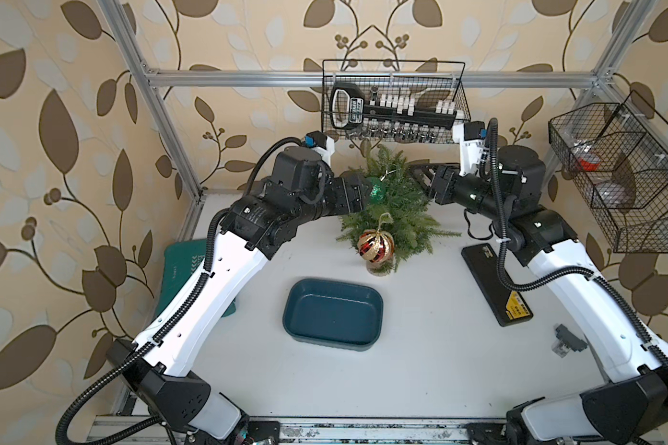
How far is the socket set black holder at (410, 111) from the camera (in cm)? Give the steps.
Edge pixels: (362, 111), (458, 111)
Real span ~ 22.8 cm
Span in the image = 458 - 362 = 96 px
Focal length ~ 350 px
Depth = focal length * real span / span in the image = 350 * 22.8 / 96 = 83.1 cm
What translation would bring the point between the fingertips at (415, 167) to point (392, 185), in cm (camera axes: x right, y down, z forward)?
-3.5, 2.8, 6.7
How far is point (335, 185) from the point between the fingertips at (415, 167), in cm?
18.9
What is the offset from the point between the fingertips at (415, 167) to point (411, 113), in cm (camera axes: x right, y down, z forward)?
2.1, -15.3, 14.6
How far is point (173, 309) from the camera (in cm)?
43.1
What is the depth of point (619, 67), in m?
0.893
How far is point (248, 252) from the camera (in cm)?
45.0
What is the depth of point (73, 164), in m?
0.720
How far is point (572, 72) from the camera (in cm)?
93.3
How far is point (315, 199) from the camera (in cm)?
53.2
